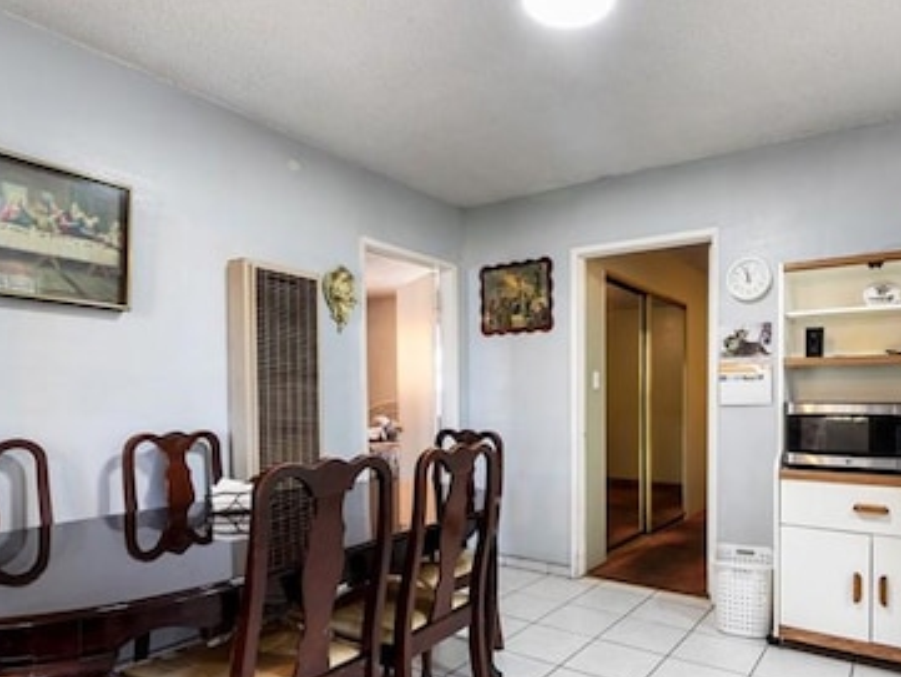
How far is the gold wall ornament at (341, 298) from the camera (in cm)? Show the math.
Endpoints: (332, 268), (343, 331)
True size ≈ 36.3 cm
Apparent size = √((343 - 332)² + (331 - 268)²) = 64 px
Focal length ≈ 590 px
Depth = focal length × true size / apparent size = 590 × 36.3 / 64 = 334.6 cm
